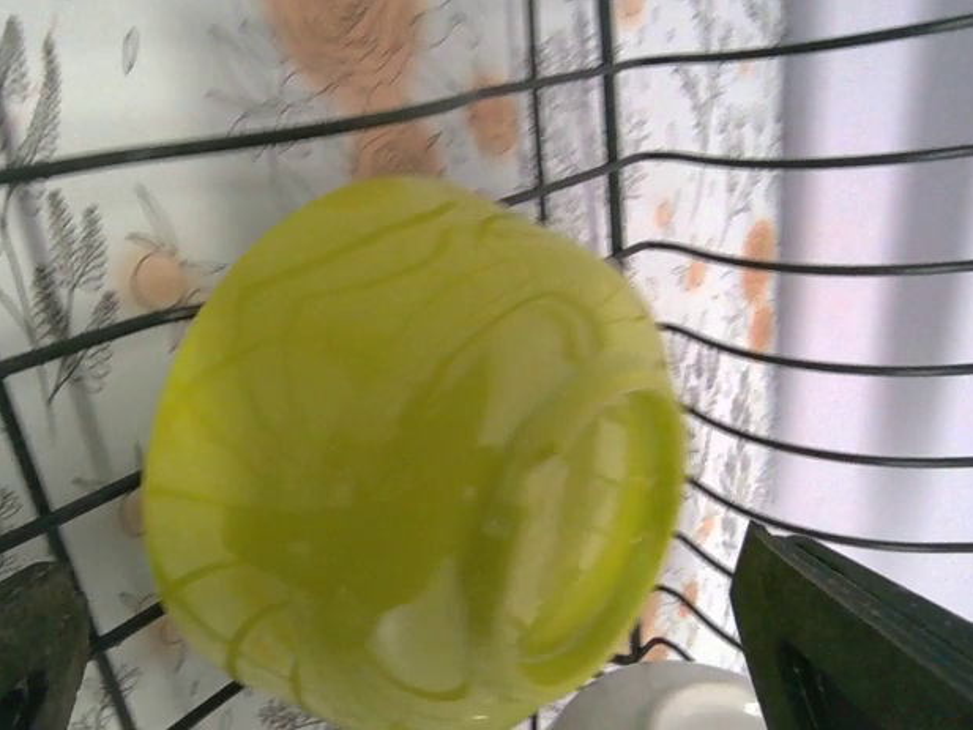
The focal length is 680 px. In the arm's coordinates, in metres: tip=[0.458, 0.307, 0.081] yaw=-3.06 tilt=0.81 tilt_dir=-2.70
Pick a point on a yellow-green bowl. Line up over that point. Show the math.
Yellow-green bowl: at (415, 446)
Where the gripper would land: (403, 596)
Offset right in the picture ≈ 0.004 m
Offset up in the picture ≈ 0.021 m
Picture right, in the arm's axes = (cos(yaw), sin(yaw)) = (cos(-3.06), sin(-3.06)) = (-0.997, -0.082)
Picture up, in the arm's axes = (-sin(yaw), cos(yaw)) = (0.082, -0.997)
Move = offset right × picture right + offset up × picture up = 0.004 × (-0.997, -0.082) + 0.021 × (0.082, -0.997) = (-0.002, -0.021) m
Goal = tip + move = (0.458, 0.307) + (-0.002, -0.021) = (0.456, 0.286) m
Length of the move = √((-0.002)² + (-0.021)²) = 0.021 m
Lined up to begin with (within 0.02 m)? 0.021 ≥ 0.02, so no
